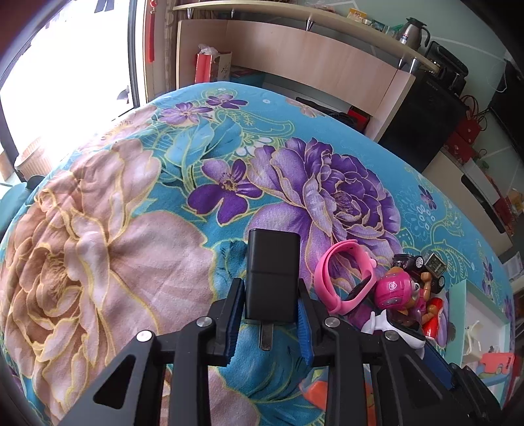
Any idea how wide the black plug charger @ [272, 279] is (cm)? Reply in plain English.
Looks like 2.7 centimeters.
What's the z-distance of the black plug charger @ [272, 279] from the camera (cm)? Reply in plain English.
About 10.3 centimeters from the camera.
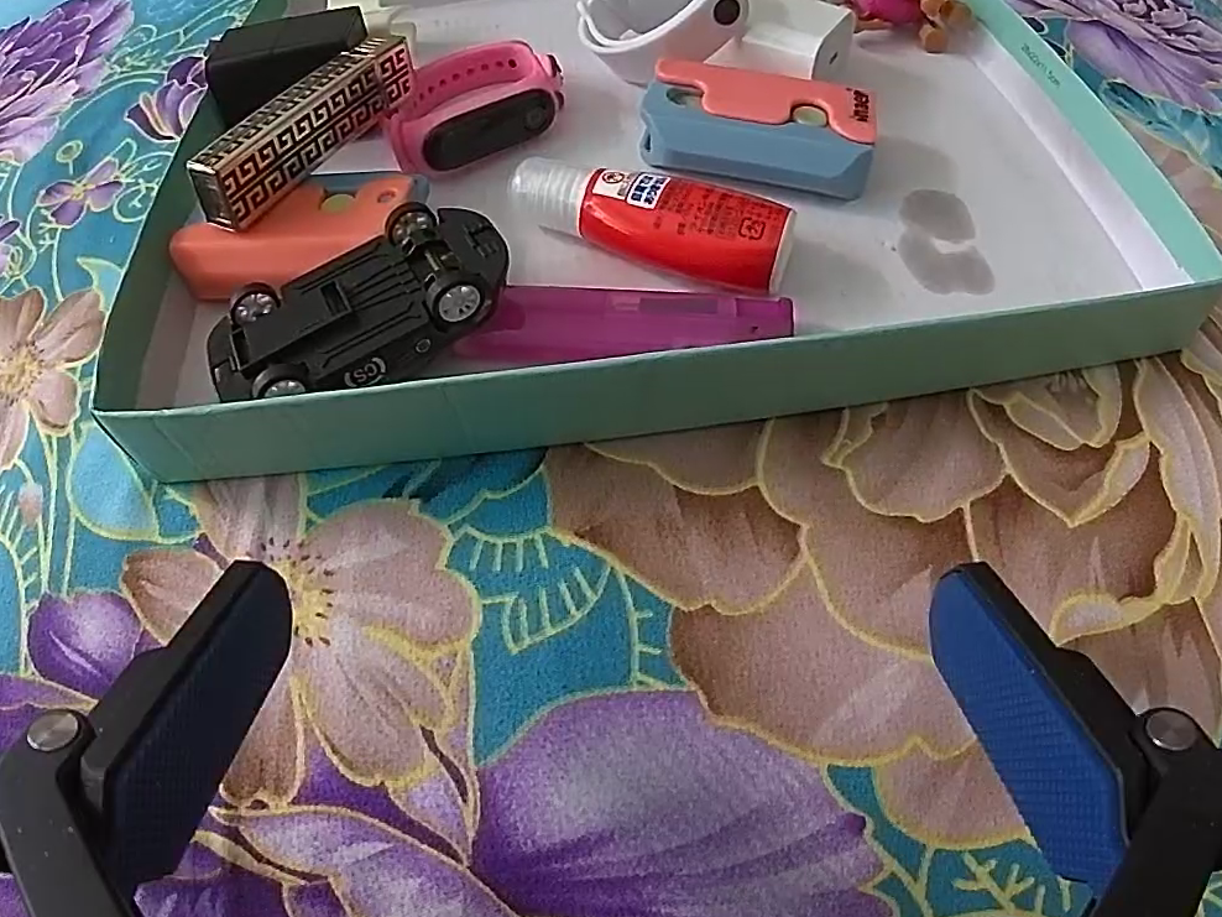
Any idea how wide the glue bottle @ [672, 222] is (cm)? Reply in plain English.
Looks like 2.4 centimeters.
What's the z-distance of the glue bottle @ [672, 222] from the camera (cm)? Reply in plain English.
About 18.2 centimeters from the camera.
